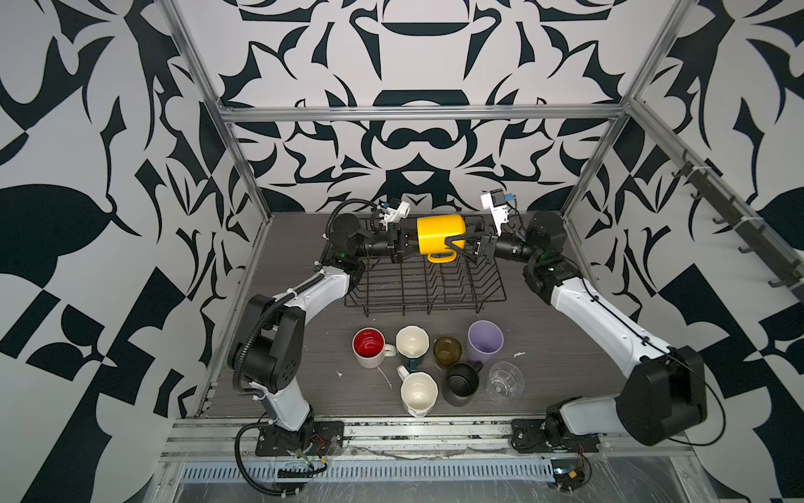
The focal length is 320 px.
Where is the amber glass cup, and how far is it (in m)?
(447, 351), 0.876 m
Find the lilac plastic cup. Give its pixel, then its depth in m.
(485, 336), 0.814 m
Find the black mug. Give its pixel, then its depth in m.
(459, 386), 0.829 m
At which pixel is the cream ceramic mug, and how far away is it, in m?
(419, 390), 0.811 m
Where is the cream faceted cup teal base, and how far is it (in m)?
(413, 344), 0.878 m
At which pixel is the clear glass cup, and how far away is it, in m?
(506, 381), 0.832 m
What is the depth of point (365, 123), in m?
1.00
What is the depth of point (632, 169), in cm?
92.8
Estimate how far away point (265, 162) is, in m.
1.11
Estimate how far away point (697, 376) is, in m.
0.41
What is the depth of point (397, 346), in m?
0.79
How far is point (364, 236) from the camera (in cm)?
65.0
